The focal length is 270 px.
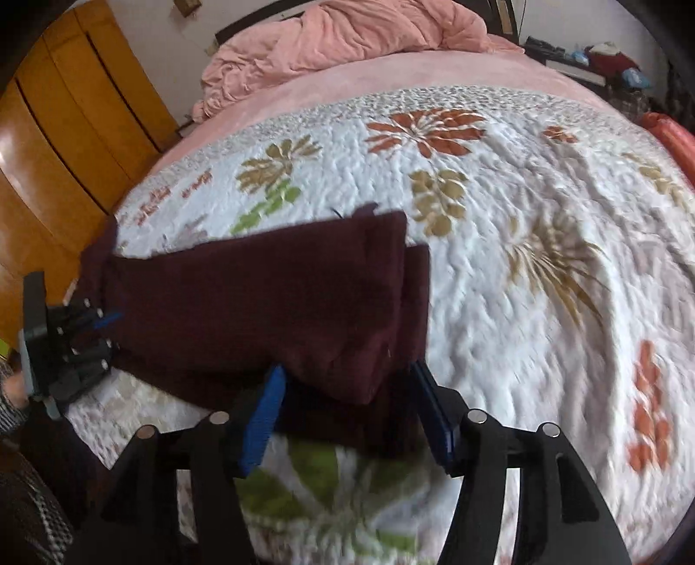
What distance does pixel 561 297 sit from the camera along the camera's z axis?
136 millimetres

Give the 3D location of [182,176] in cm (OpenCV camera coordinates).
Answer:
(-39.8, -29.0, 50.4)

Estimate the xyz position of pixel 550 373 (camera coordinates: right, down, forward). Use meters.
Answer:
(0.115, 0.044, 0.116)

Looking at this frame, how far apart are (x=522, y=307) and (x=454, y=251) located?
0.063 meters

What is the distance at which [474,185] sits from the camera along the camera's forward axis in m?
0.209

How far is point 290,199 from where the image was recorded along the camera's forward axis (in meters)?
0.280

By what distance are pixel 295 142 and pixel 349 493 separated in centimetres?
44.4

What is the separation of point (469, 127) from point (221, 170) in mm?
412

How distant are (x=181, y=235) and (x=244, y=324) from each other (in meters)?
0.257

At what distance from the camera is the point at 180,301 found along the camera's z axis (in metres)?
0.202

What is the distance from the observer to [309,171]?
0.304 m

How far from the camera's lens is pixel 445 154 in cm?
24.7

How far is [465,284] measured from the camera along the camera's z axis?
0.163 meters

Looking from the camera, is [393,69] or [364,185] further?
[393,69]

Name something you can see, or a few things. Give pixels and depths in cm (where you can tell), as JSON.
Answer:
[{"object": "wooden wardrobe", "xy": [78, 130]}, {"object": "pants", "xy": [260, 299], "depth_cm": 17.4}, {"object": "crumpled pink blanket", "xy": [347, 39]}, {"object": "white floral quilt", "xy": [521, 217], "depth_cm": 17.7}]

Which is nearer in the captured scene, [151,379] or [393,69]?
[151,379]

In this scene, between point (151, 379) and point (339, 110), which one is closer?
point (151, 379)

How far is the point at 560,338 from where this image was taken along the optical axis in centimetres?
12.3
